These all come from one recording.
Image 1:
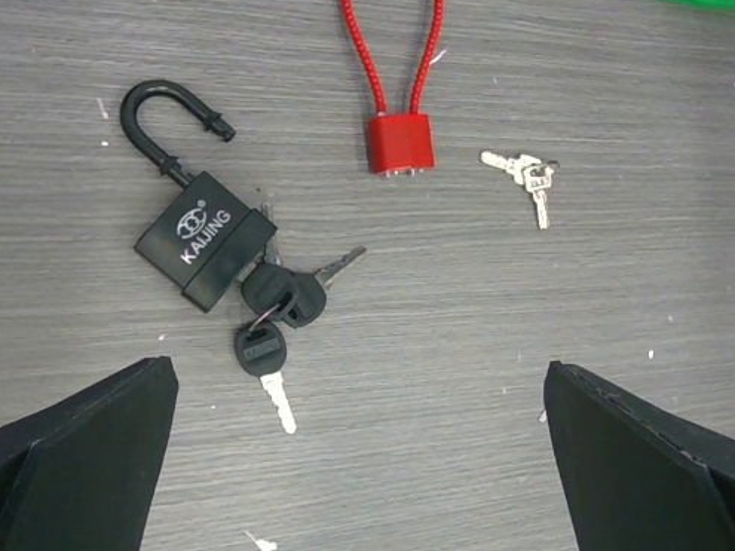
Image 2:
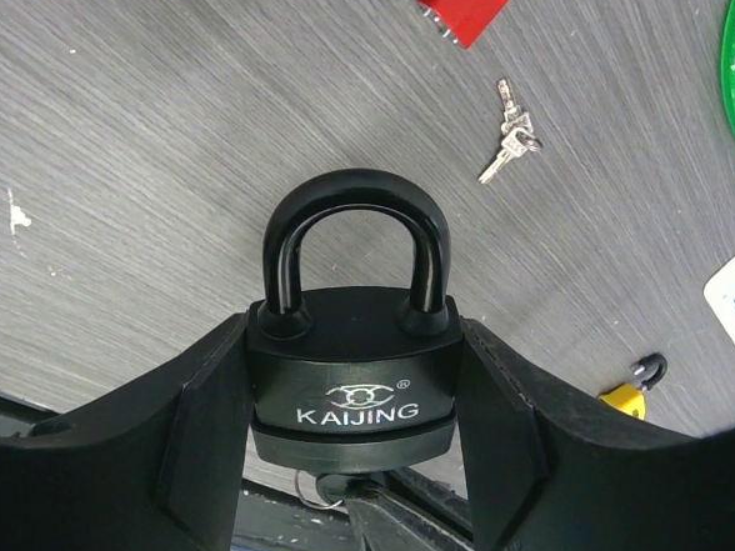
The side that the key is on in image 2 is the right.
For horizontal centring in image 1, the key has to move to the right.
